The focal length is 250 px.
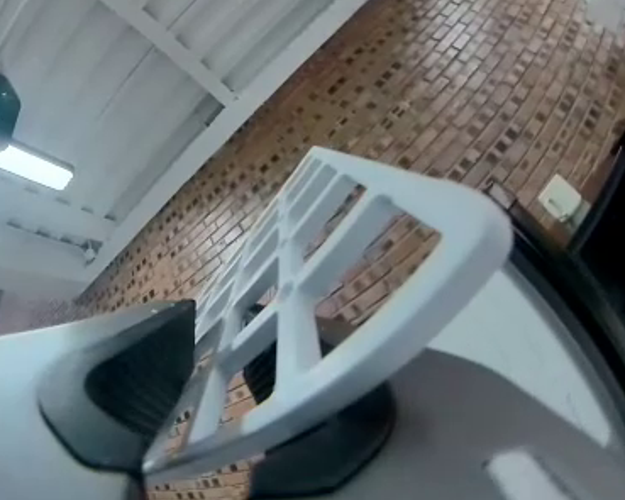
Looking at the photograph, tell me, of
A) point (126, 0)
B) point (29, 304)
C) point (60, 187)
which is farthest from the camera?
point (29, 304)

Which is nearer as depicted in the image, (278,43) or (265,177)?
(265,177)

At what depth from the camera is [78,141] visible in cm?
110.5

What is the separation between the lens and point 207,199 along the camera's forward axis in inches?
53.77

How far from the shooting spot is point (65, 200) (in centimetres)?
136.0

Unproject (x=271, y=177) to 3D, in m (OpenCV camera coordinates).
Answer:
(-0.191, -0.357, 1.233)

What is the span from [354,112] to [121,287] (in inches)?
73.22

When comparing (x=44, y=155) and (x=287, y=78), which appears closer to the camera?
(x=44, y=155)

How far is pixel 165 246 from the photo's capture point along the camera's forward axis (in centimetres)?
142.4

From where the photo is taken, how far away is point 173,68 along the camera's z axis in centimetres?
116.6

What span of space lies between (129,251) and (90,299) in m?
0.666

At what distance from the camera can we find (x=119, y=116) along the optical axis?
3.834 ft

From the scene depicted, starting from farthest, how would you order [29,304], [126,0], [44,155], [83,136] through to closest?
1. [29,304]
2. [83,136]
3. [44,155]
4. [126,0]

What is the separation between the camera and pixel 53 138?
962mm

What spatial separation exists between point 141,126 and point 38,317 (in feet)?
9.601

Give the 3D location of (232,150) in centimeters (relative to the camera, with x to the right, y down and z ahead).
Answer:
(-44.5, -57.6, 136.2)

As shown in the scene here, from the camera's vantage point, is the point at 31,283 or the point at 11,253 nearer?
the point at 11,253

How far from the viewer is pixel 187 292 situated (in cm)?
129.6

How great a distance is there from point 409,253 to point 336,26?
4.466ft

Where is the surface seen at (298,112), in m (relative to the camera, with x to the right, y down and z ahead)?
(-0.038, -0.710, 1.237)

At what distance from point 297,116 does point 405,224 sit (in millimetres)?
764

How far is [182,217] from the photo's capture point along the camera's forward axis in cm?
141.3

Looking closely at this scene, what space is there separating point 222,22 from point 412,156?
138.3 centimetres
